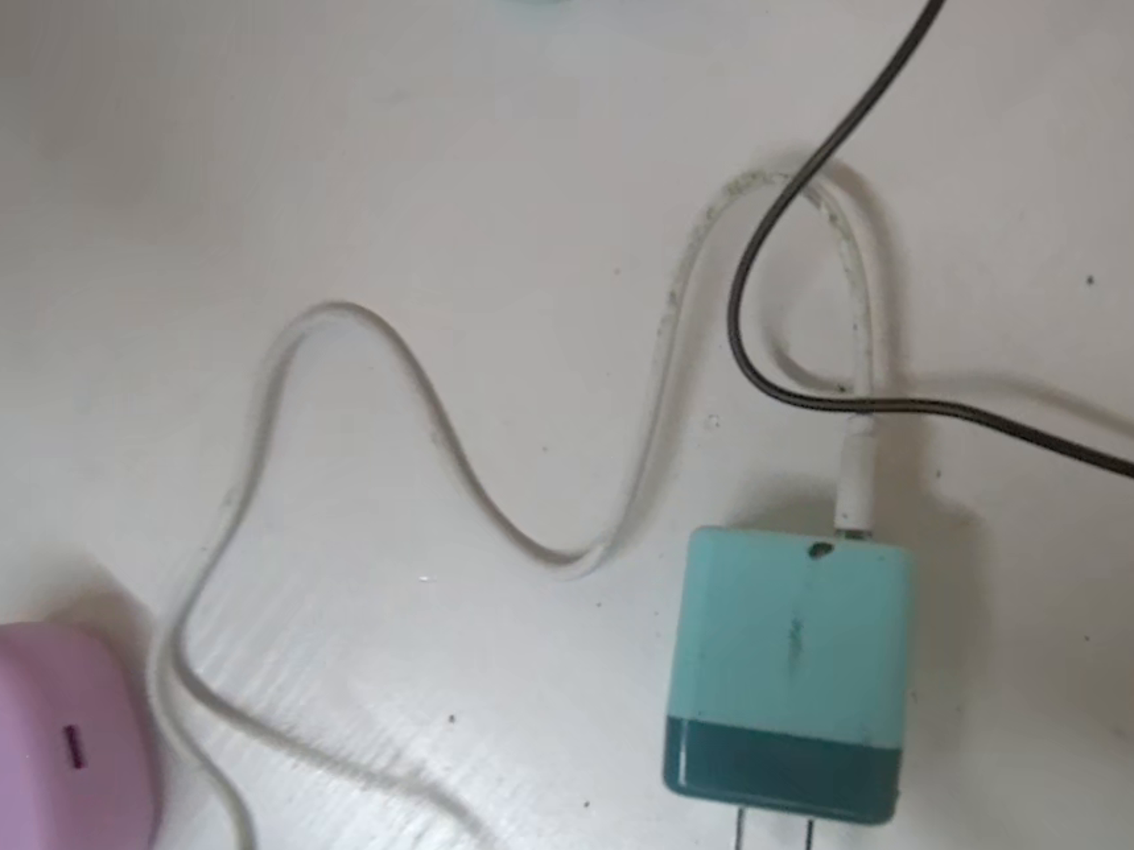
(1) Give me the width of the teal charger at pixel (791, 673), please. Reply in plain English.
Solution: The teal charger at pixel (791, 673) is roughly 4.0 cm across.
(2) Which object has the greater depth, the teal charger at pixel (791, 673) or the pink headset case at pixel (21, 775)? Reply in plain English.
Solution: Of the teal charger at pixel (791, 673) and the pink headset case at pixel (21, 775), the more remote from the camera is the pink headset case.
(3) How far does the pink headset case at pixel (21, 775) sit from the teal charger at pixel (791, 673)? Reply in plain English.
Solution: The direct distance between the teal charger at pixel (791, 673) and the pink headset case at pixel (21, 775) works out to 15.6 cm.
